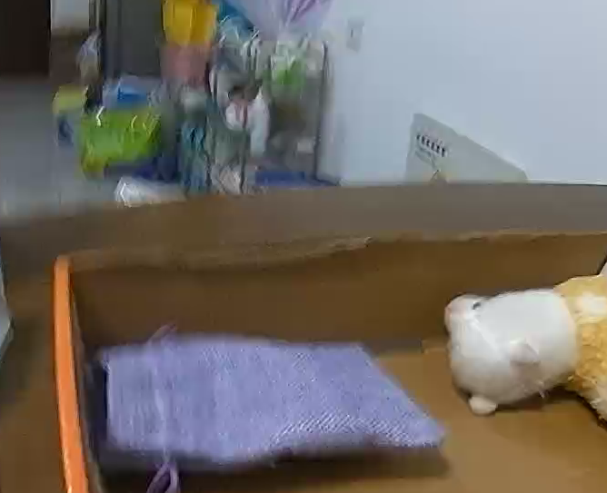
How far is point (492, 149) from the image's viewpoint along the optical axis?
52.98 inches

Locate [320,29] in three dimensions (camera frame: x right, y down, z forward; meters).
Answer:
(0.049, -0.687, 2.059)

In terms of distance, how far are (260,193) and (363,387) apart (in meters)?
0.30

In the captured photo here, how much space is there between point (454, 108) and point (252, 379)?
4.205 feet

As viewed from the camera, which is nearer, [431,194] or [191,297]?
[191,297]

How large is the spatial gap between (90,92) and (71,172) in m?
0.58

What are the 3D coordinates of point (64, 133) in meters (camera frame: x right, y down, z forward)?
(-1.109, -0.566, 3.038)

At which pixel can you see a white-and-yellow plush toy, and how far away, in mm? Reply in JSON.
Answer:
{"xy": [576, 349], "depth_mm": 319}

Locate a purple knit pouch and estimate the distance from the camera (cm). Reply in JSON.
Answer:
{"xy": [249, 403], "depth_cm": 26.3}

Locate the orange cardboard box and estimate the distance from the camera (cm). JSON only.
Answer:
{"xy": [76, 430], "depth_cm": 18.9}

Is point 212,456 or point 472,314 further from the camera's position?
point 472,314

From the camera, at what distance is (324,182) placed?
209.4 cm

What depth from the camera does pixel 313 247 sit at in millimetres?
327

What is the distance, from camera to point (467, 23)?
54.47 inches

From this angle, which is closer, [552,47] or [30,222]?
[30,222]

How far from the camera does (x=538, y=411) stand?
1.061 feet

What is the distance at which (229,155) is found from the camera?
7.239ft

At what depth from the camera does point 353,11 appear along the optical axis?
1.86m

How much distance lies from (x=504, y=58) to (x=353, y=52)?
65.8cm

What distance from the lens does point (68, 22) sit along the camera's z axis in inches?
163.50
